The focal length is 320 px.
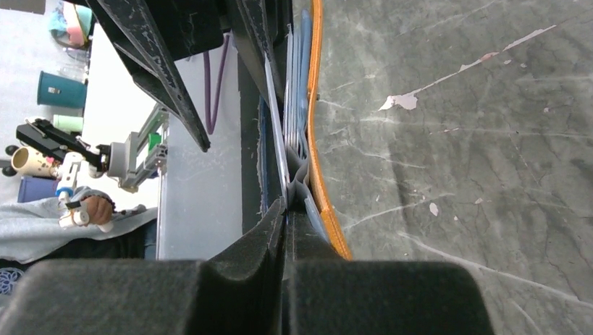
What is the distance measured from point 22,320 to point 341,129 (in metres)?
0.266

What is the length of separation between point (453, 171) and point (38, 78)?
9.778 feet

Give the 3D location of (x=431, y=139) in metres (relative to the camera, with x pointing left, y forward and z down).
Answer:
(-0.092, 0.211, -0.019)

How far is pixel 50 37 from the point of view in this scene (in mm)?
2451

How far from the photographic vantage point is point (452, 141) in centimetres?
19.9

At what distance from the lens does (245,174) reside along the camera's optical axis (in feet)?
1.349

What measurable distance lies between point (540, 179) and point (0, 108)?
296.1cm

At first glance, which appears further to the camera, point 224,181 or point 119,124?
point 119,124

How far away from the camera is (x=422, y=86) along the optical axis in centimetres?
22.1

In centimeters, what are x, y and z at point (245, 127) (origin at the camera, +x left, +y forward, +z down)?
(7.0, 42.9, -5.4)

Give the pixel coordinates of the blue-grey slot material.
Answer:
(300, 190)

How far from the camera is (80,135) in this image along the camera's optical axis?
7.479ft

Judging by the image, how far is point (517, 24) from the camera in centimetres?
17.6

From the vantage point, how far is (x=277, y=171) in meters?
0.355

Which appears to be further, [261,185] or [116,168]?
[116,168]

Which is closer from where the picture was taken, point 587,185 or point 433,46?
point 587,185

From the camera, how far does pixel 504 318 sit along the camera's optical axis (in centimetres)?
16.5

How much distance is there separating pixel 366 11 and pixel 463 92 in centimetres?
12.5
